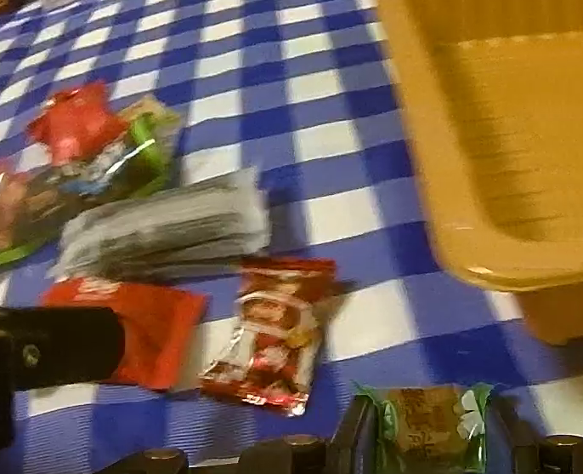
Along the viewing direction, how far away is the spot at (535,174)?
approx. 9.7 in
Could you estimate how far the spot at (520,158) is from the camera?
approx. 10.1 in
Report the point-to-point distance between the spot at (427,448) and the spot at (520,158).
approx. 6.2 in
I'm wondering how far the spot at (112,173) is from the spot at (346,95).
approx. 4.9 in
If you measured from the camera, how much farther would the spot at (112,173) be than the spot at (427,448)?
approx. 5.4 in
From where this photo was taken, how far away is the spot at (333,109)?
approx. 12.4 in
